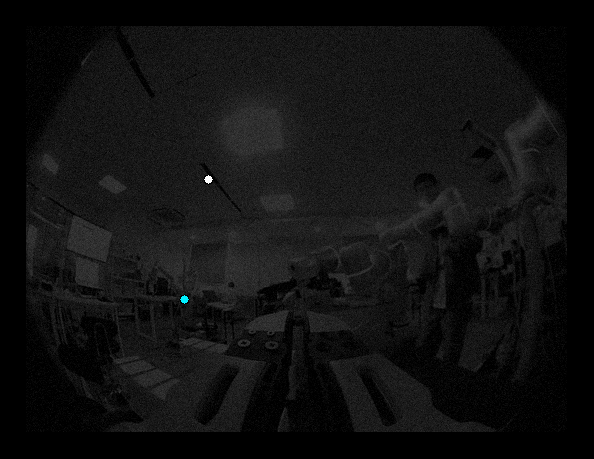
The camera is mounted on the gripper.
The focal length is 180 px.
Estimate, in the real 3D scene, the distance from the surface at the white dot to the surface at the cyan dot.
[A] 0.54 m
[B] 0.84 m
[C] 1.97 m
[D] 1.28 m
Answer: C
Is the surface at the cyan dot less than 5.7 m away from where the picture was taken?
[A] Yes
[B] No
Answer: A
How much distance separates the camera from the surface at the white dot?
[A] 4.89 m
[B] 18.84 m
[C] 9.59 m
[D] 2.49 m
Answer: D
